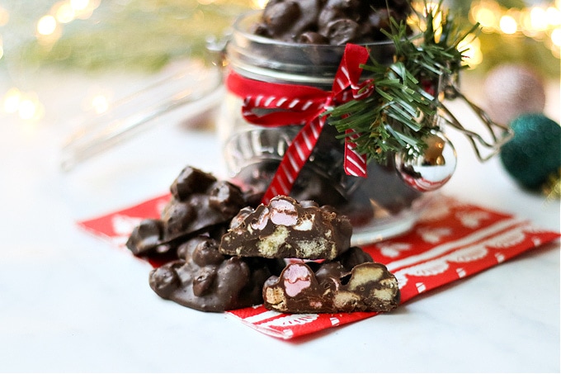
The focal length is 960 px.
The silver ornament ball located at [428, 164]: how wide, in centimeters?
Around 2.8 cm, I'd say.
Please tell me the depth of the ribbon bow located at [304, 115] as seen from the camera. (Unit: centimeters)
About 46.4 cm.
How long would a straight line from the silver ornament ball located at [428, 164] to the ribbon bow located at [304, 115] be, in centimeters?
It comes to 6.4 cm.
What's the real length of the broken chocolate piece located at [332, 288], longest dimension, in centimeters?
Around 5.8 cm long.
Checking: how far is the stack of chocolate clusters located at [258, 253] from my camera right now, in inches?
It's about 16.5 in away.
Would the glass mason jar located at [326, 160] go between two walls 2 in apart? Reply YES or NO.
NO
